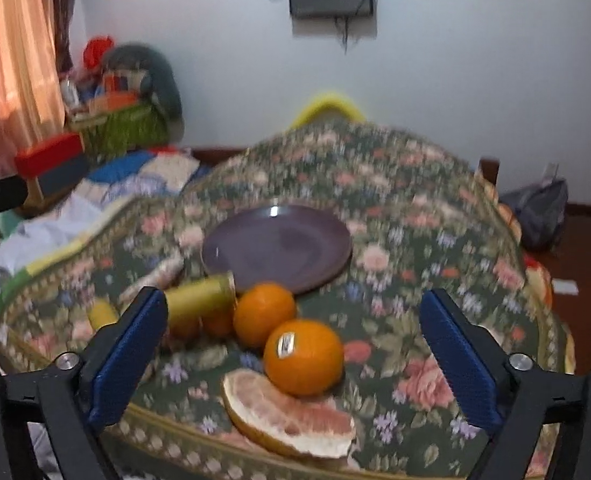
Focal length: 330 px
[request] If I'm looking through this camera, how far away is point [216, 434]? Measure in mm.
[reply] The depth is 226 mm.
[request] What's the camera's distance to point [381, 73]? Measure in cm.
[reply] 141 cm, roughly.
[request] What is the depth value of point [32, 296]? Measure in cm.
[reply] Close to 36 cm.
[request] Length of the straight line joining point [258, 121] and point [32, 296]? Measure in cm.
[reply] 155 cm
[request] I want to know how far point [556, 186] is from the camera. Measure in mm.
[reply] Maybe 1216 mm.
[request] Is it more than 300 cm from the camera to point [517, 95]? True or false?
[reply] False
